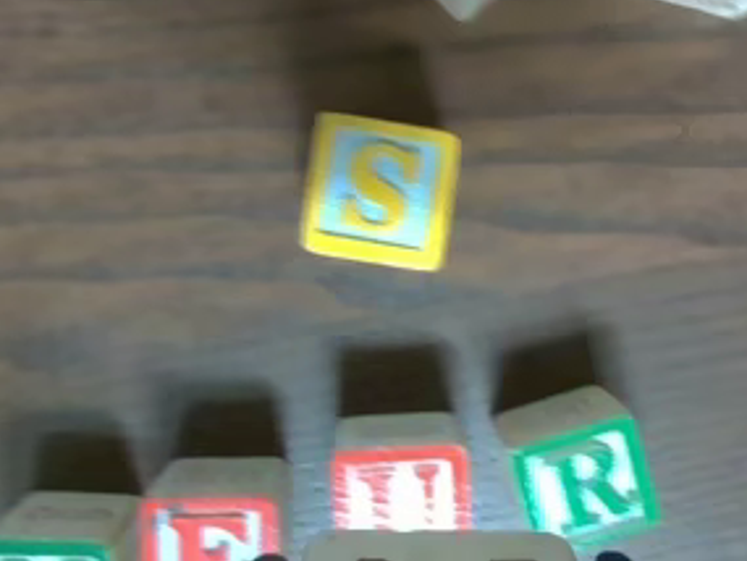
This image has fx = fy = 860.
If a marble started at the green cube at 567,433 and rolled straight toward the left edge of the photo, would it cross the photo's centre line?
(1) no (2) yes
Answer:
(2) yes
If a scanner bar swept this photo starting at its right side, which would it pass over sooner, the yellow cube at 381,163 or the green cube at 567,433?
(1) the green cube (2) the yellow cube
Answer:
(1) the green cube
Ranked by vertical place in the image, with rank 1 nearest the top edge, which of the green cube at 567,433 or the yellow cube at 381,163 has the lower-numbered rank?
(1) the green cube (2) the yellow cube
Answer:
(2) the yellow cube
